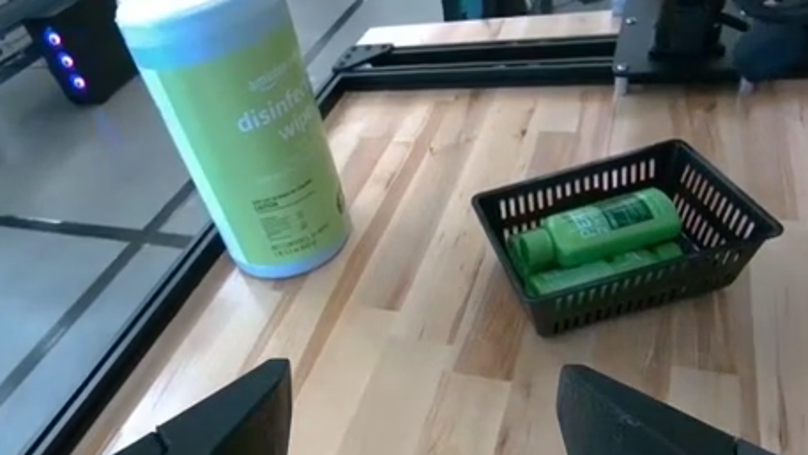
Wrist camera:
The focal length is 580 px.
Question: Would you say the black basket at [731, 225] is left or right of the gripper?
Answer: From what I can see, right.

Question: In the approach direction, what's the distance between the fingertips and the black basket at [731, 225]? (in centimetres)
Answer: Around 25.8 centimetres forward.

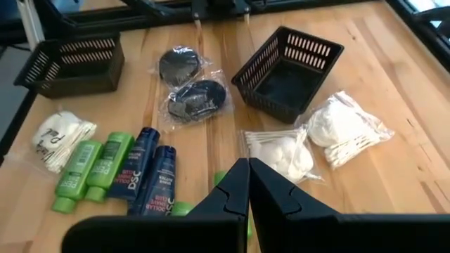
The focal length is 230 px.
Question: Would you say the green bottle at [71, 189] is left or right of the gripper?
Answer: From what I can see, left.

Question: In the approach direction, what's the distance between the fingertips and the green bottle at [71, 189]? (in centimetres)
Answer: Around 14.5 centimetres forward.

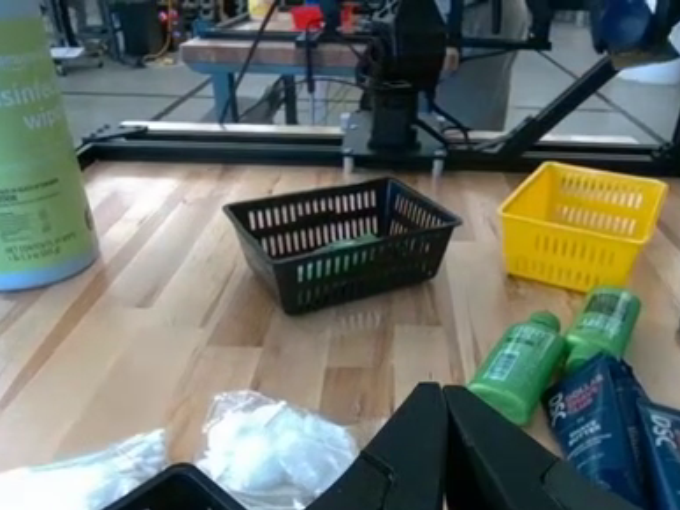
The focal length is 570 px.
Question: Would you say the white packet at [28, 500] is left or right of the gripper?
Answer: From what I can see, left.

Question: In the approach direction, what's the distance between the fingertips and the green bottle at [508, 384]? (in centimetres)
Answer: Around 18.7 centimetres forward.

